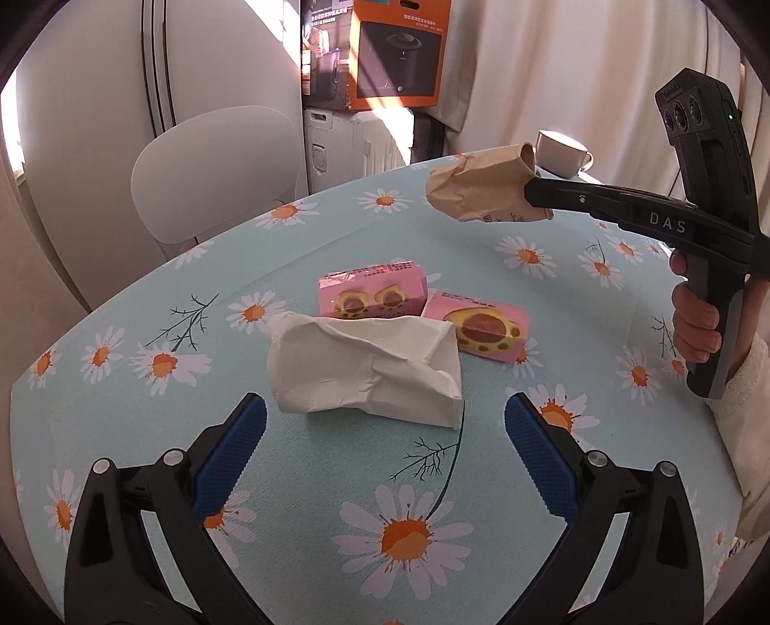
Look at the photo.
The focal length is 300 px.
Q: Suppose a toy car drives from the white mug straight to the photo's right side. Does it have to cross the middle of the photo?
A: no
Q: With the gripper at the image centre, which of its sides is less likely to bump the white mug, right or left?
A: left
